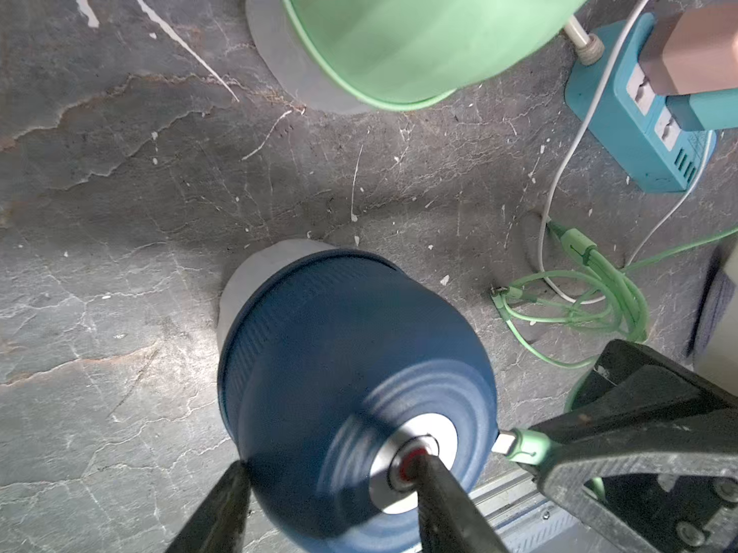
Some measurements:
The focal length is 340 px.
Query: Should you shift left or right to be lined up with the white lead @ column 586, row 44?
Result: right
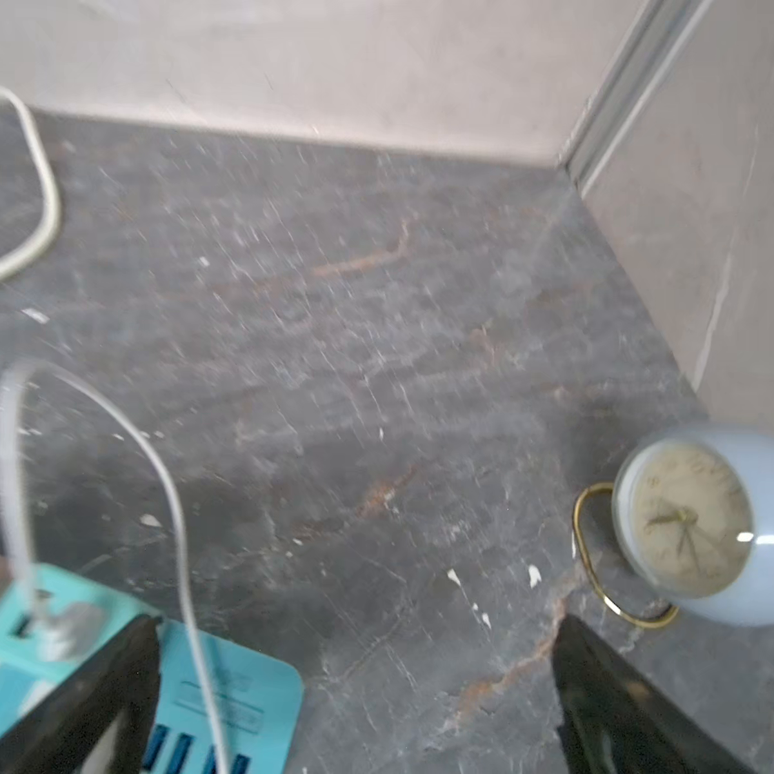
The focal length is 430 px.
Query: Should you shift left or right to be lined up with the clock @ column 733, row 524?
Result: right
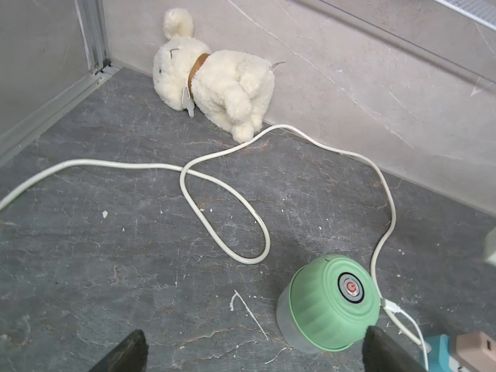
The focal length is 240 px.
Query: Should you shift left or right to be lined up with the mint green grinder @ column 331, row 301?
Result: right
